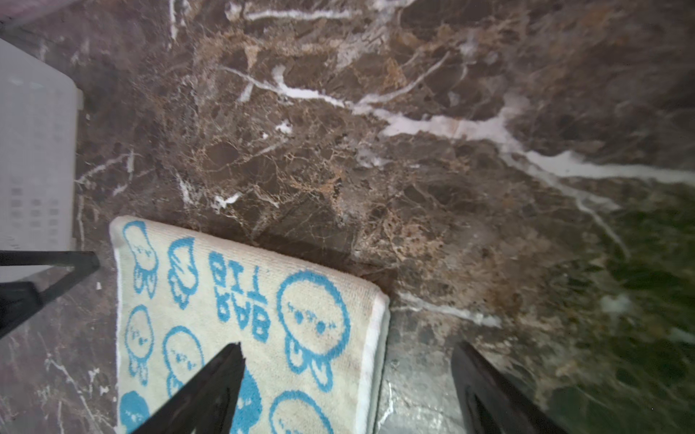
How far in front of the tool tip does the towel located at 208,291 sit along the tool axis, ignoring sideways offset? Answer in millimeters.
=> 79 millimeters
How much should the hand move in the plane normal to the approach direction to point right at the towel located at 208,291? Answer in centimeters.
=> left 10.1 centimeters, down 4.1 centimeters
